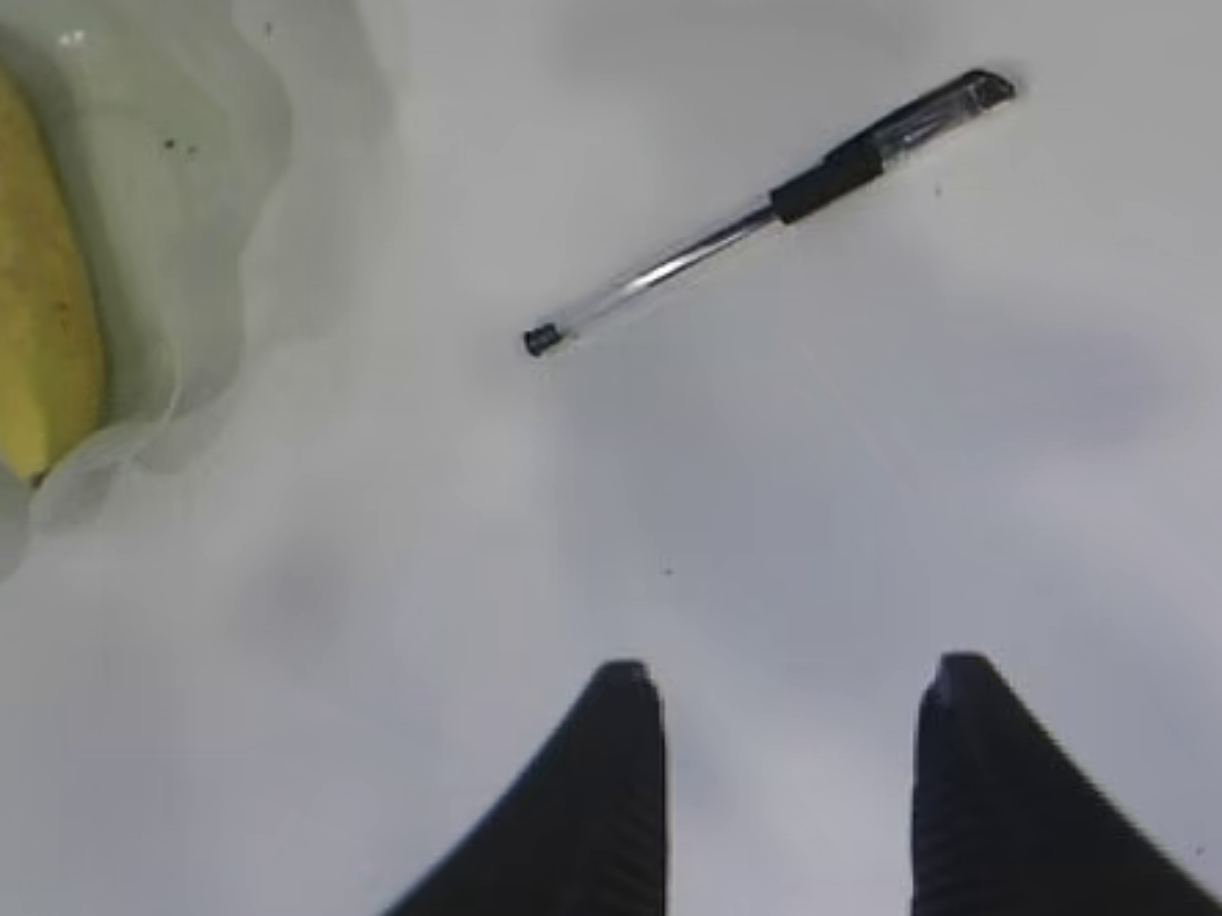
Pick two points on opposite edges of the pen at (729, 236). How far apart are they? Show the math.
Actual span ≈ 15.0 cm
Opposite edges: (530, 355), (1001, 77)
Apparent span = √((1001 - 530)² + (355 - 77)²) = 547 px
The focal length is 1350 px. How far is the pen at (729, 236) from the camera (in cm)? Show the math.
Distance from the camera = focal length × actual span / apparent span = 1350 × 15.0 / 547 = 37.0 cm
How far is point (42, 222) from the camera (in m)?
0.433
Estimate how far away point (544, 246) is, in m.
0.387
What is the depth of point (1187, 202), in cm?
32.2
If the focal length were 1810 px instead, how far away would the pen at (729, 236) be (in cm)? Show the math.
Distance from the camera = focal length × actual span / apparent span = 1810 × 15.0 / 547 = 49.6 cm
